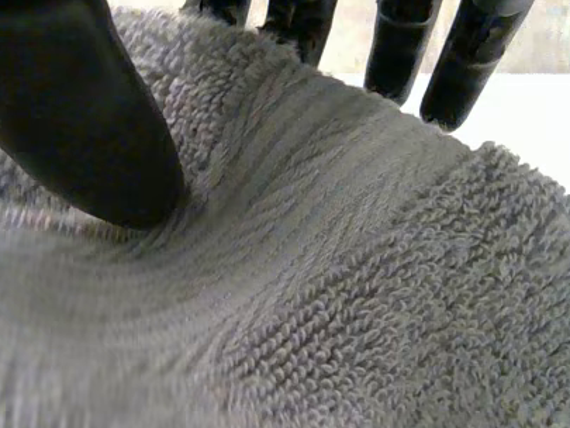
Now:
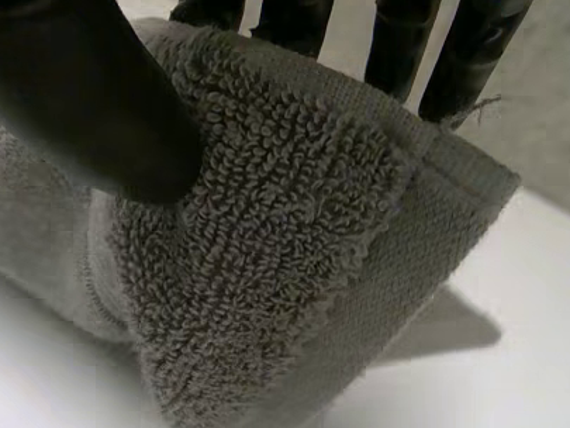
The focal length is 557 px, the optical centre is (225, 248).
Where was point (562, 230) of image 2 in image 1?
out of view
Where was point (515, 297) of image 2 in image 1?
out of view
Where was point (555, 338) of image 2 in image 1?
out of view
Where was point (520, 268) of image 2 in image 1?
out of view
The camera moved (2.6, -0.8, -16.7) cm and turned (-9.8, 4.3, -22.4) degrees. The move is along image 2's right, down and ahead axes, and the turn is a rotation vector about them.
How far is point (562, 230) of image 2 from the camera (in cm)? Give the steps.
Same point in image 1: out of view, so can't triangulate
Depth ≈ 55.3 cm
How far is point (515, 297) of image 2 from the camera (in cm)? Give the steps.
Same point in image 1: out of view, so can't triangulate
Depth ≈ 41.5 cm
